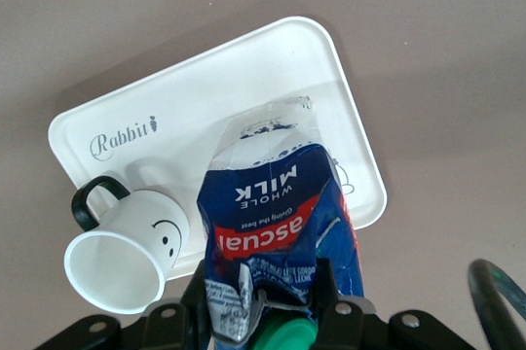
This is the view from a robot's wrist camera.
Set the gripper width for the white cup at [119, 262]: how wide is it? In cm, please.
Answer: about 8.6 centimeters
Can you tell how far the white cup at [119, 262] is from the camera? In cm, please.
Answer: about 38.7 centimeters
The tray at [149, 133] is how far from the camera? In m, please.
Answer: about 0.378 meters
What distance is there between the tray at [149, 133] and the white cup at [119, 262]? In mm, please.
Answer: about 138 millimeters
